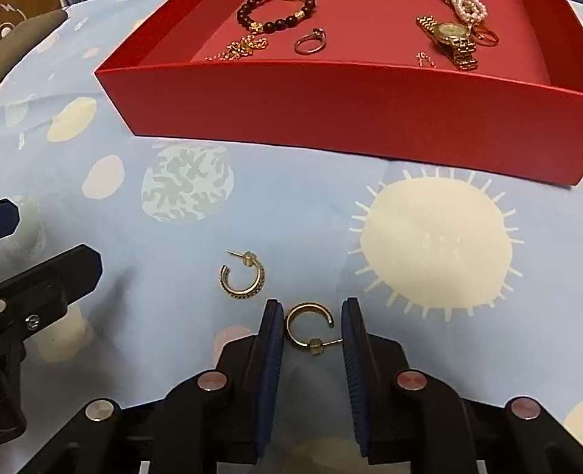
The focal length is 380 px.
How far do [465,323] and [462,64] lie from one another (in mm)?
143

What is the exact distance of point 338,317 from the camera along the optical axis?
130 millimetres

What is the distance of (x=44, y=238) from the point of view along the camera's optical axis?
0.178 m

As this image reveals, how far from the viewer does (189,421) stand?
6.7 cm

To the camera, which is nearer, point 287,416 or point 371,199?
point 287,416

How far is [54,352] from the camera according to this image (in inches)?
5.56

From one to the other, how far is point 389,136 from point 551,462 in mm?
130

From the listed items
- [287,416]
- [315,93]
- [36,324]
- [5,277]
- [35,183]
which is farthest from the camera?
[35,183]

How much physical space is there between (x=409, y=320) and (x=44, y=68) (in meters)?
0.412

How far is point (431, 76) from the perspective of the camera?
0.372 feet

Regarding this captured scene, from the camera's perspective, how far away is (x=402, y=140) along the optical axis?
0.145 m

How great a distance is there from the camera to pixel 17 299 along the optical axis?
0.092m

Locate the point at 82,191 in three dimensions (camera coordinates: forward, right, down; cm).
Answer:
(19.0, -12.0, -2.4)

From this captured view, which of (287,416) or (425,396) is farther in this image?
(287,416)

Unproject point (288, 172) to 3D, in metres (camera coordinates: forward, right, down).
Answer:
(0.166, -0.002, -0.029)

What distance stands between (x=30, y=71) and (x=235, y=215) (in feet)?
1.168

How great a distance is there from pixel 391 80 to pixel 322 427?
4.75 inches

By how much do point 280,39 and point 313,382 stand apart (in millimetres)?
213

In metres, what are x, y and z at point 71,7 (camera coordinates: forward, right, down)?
(0.420, -0.345, -0.341)

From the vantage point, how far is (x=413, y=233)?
0.459ft

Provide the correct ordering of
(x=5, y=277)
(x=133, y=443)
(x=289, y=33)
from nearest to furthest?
(x=133, y=443) < (x=5, y=277) < (x=289, y=33)

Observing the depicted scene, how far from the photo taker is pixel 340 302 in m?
0.132
